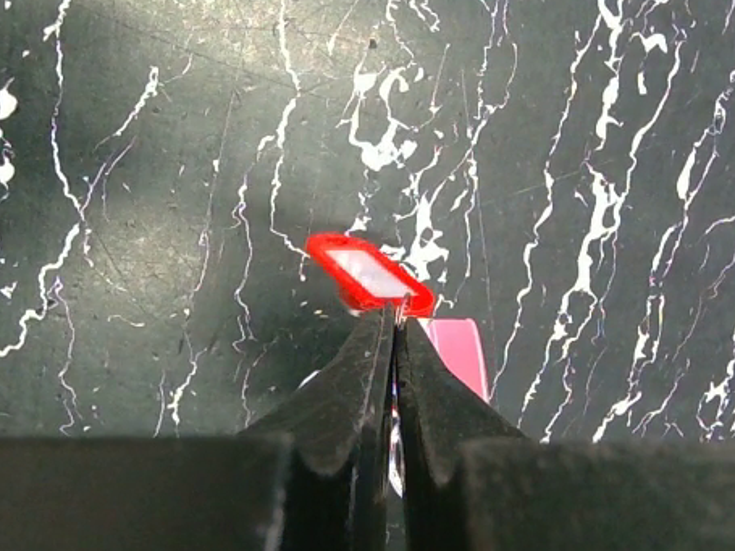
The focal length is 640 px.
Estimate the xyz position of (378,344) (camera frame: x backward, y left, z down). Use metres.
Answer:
(-0.116, -0.002, 0.012)

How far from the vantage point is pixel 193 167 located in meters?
0.235

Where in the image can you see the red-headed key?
[367,270]

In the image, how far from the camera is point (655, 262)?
345 millimetres

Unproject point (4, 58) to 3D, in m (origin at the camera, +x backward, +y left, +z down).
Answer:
(-0.202, 0.115, -0.069)

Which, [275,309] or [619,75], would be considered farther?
[619,75]

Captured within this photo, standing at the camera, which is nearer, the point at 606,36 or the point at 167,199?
the point at 167,199

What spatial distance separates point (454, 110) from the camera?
267mm

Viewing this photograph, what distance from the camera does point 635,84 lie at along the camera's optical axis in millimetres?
299

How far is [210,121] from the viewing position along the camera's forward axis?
232 mm

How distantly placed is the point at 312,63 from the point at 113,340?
0.129 m

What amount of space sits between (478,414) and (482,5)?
0.714 feet

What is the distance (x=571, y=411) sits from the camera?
0.358 meters

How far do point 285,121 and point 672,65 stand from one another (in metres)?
0.200

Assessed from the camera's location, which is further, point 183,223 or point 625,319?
point 625,319

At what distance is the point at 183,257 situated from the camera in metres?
0.246

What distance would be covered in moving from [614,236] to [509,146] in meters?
0.087

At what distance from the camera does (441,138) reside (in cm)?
26.9
